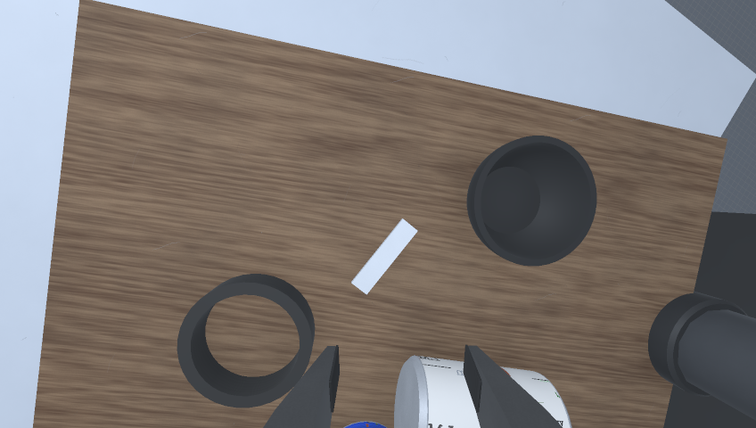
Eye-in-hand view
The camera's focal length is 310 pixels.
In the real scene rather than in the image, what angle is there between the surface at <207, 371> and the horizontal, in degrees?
90 deg
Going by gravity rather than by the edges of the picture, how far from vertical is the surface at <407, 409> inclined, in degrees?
0 deg
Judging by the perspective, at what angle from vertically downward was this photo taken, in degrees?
8 deg
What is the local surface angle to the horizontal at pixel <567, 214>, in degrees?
73 deg
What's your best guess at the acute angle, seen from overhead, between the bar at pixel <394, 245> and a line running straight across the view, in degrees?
51 deg
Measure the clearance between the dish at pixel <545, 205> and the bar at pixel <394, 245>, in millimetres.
41 millimetres
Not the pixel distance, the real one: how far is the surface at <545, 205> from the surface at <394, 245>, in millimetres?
132 millimetres
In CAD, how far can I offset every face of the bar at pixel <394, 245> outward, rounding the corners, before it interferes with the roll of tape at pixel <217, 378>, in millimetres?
39 millimetres
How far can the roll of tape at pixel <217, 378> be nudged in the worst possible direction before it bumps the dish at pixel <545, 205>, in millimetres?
141 millimetres
